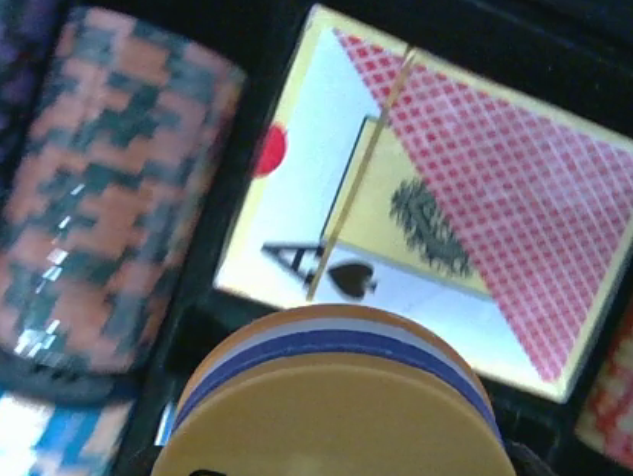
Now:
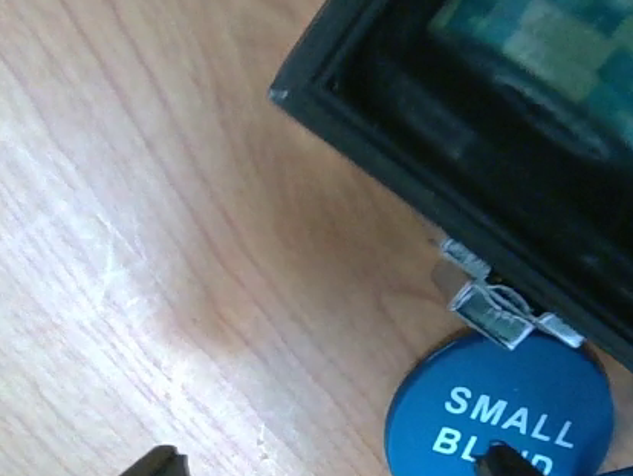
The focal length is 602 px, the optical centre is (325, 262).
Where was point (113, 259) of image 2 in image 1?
out of view
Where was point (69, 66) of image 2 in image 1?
out of view
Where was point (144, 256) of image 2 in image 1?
out of view
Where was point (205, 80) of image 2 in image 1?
out of view
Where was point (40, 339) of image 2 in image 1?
out of view
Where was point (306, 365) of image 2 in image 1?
out of view
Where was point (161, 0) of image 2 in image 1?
out of view
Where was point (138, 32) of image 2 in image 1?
out of view
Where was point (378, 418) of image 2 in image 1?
out of view
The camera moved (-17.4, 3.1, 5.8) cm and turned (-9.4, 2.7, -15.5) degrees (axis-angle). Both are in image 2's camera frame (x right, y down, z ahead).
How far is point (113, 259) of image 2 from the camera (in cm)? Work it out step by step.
Match in image 1: out of view, so can't triangulate
Estimated depth: about 11.3 cm
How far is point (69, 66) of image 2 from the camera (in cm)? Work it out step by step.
Match in image 1: out of view, so can't triangulate
Estimated depth: about 10.2 cm
